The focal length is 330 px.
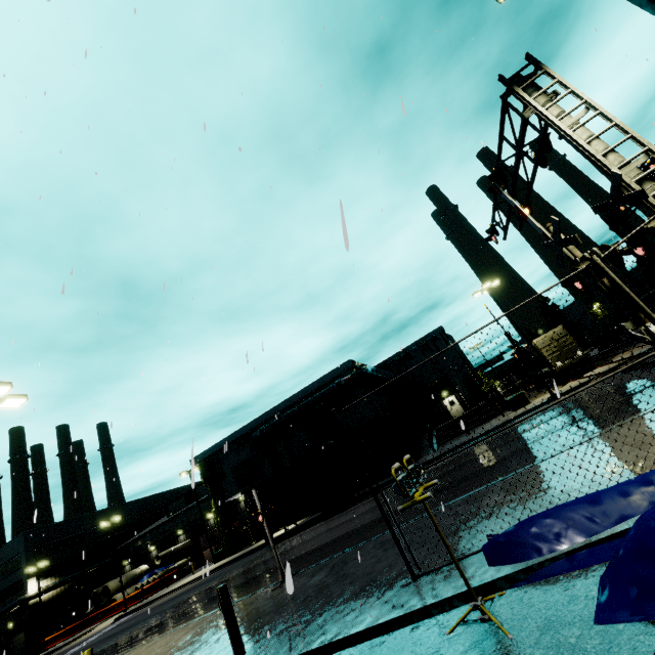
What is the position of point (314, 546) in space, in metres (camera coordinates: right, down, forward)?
(-0.60, 10.33, 15.48)

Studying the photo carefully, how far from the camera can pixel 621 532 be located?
152 inches

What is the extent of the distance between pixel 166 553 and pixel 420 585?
166ft

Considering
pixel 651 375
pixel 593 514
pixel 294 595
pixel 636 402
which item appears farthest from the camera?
pixel 651 375

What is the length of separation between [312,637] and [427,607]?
7.27 feet

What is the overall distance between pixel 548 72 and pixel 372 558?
13.0m

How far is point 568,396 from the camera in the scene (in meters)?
5.11

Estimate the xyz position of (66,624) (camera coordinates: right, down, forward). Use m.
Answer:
(-36.38, 41.36, 45.56)

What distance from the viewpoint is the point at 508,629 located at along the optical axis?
3.49 metres

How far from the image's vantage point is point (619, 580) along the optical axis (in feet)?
10.1

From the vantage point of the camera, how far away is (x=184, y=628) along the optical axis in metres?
11.1

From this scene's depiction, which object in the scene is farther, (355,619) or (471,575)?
(355,619)

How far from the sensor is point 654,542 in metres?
2.96

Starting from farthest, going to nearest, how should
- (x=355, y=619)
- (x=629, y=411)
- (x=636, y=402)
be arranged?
(x=636, y=402)
(x=629, y=411)
(x=355, y=619)

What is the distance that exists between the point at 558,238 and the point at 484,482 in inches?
303

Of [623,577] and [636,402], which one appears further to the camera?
[636,402]

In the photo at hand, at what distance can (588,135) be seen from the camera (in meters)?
8.04

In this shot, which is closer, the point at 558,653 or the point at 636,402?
the point at 558,653

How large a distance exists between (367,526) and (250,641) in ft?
25.2

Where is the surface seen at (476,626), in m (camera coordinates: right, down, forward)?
(1.73, 3.47, 3.80)

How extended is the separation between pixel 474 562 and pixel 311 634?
3005 mm

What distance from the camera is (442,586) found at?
4758mm

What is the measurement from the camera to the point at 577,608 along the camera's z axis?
3.28 m
